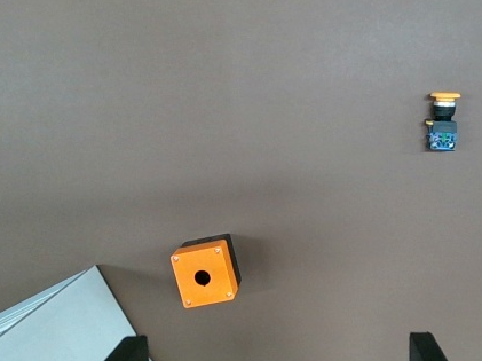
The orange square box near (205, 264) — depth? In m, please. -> 0.59 m
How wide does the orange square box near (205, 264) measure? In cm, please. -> 8 cm
